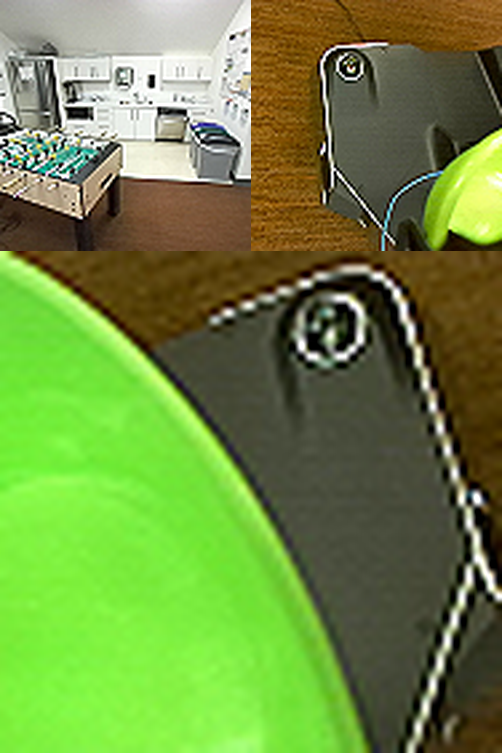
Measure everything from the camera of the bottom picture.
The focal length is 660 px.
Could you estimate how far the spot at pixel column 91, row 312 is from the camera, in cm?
12.7cm
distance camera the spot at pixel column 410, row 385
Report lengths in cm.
47.4cm
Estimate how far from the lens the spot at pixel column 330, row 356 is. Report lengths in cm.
49.5cm
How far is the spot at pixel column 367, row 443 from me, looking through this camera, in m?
0.475m
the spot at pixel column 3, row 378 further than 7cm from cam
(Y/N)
Y
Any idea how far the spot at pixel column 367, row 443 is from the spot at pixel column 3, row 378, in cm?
35.2cm
